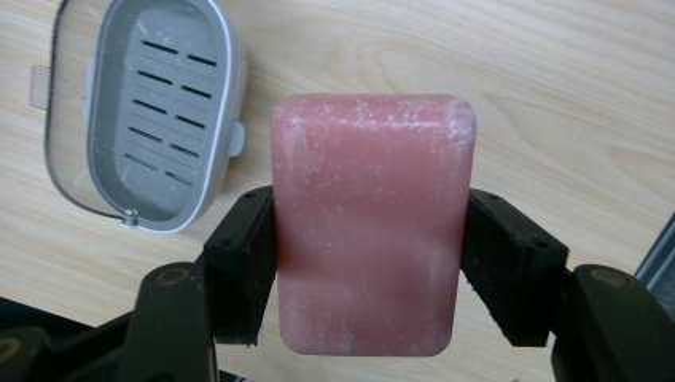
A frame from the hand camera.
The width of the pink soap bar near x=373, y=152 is 4.6 cm.
